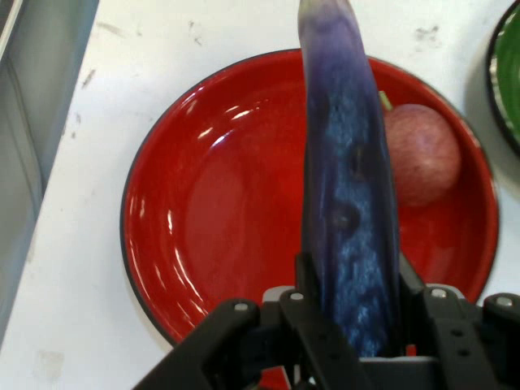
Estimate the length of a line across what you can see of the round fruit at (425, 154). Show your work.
True span ~ 6.2 cm
Edges: (417, 104), (434, 200)
Span in the image = sqrt((434 - 417)**2 + (200 - 104)**2) = 97 px
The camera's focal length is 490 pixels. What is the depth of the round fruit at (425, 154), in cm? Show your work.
Depth = focal length * true span / span in the image = 490 * 6.2 / 97 = 31.3 cm
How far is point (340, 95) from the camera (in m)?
0.167
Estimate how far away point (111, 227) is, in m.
0.361
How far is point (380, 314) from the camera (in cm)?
14.8
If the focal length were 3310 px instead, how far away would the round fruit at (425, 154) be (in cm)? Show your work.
Depth = focal length * true span / span in the image = 3310 * 6.2 / 97 = 211.6 cm
